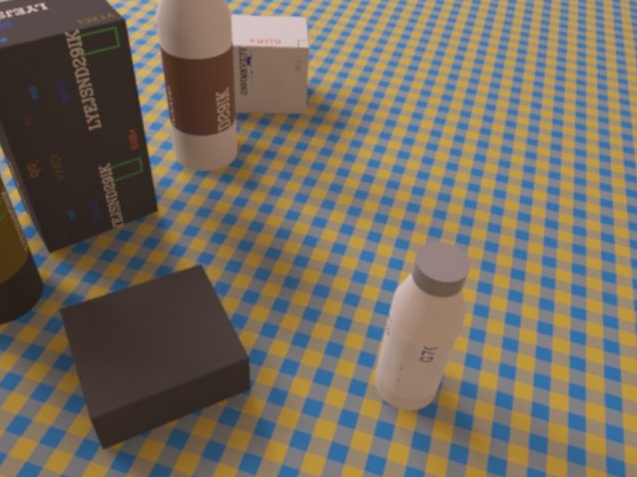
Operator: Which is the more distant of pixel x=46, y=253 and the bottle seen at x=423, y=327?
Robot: pixel x=46, y=253
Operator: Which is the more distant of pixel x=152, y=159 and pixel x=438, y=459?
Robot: pixel x=152, y=159
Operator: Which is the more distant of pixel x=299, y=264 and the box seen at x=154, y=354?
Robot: pixel x=299, y=264
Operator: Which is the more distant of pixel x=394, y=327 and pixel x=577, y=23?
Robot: pixel x=577, y=23
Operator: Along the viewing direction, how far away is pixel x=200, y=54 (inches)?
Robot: 19.1
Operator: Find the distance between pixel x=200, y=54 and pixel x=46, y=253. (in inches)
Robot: 7.9
